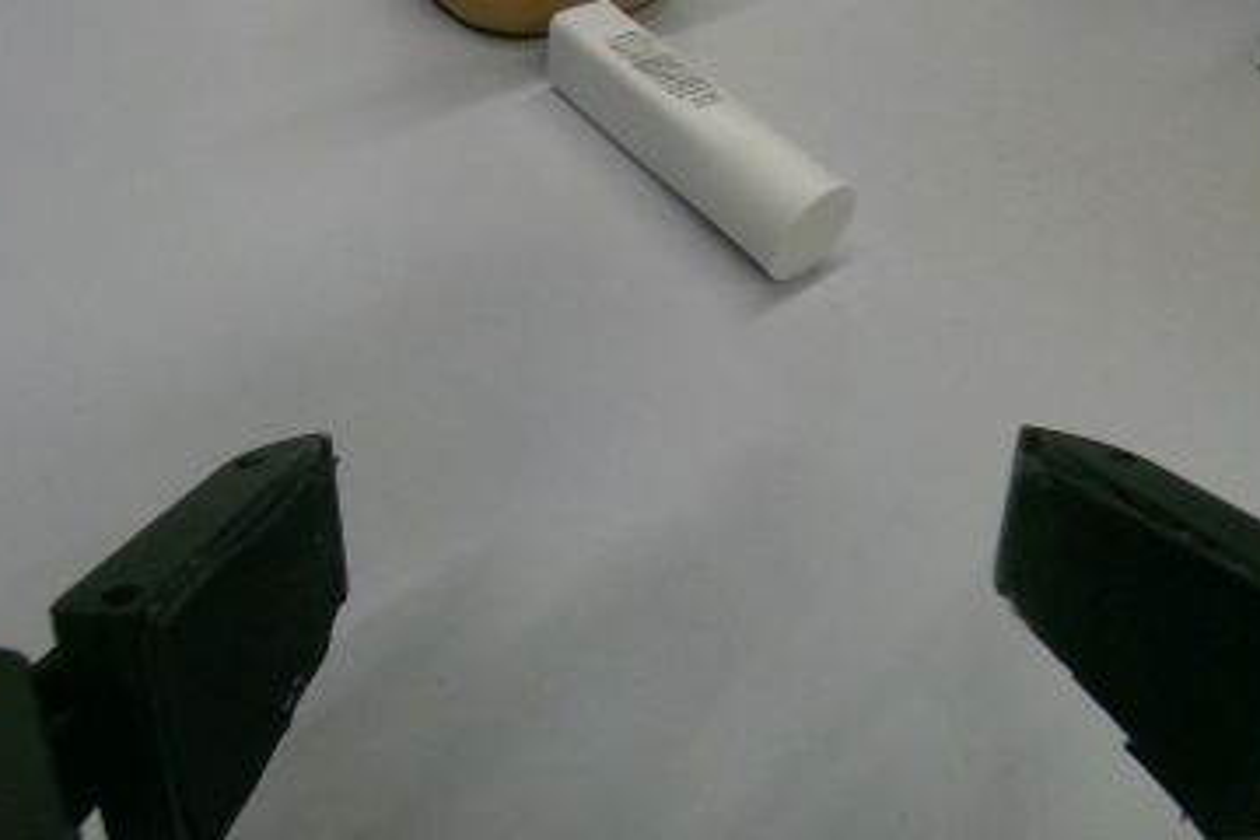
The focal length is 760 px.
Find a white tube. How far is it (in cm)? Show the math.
Position in the image: (775, 201)
Edges: (658, 172), (724, 96)
Apparent size = √((724 − 658)² + (172 − 96)²) = 101 px
True size ≈ 2.2 cm
Distance = focal length × true size / apparent size = 760 × 2.2 / 101 = 16.6 cm
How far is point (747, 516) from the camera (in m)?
0.14
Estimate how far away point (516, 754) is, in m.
0.11
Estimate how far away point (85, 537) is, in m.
0.12
